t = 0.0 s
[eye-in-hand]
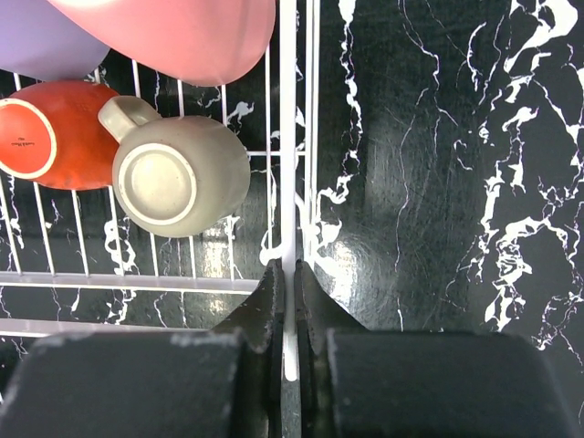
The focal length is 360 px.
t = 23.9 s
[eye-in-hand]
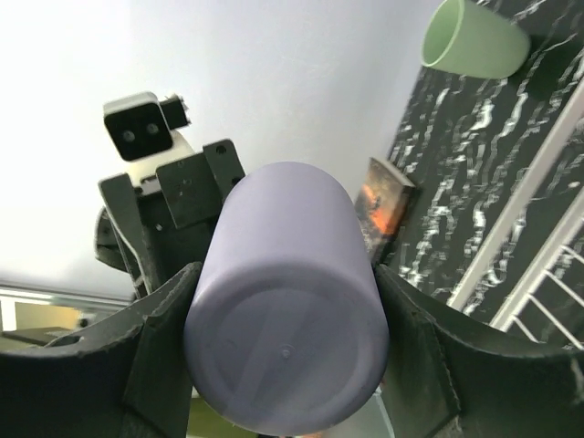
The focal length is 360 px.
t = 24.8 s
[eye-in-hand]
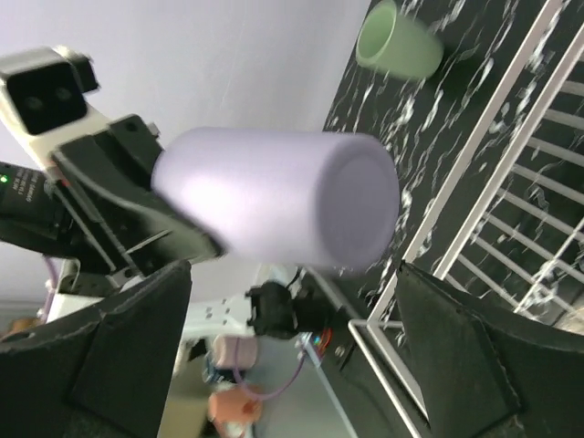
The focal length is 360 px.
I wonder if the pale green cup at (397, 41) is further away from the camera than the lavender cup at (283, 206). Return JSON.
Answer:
{"value": true}
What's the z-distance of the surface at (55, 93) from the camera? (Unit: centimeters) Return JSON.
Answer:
{"value_cm": 22.4}
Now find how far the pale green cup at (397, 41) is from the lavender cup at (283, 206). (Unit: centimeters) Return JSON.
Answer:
{"value_cm": 40.5}
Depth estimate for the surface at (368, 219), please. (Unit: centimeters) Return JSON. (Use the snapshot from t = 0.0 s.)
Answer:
{"value_cm": 26.5}
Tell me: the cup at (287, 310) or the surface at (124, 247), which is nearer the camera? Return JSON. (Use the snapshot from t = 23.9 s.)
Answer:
{"value": "cup at (287, 310)"}
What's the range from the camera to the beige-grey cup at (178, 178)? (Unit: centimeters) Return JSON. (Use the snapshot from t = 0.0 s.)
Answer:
{"value_cm": 17.2}
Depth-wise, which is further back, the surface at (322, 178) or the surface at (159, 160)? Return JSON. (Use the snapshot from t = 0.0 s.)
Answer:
{"value": "surface at (322, 178)"}
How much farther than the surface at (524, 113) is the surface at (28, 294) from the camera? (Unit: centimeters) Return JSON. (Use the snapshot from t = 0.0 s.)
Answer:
{"value_cm": 8.2}
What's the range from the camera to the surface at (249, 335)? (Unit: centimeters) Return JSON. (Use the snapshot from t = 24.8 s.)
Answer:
{"value_cm": 56.9}
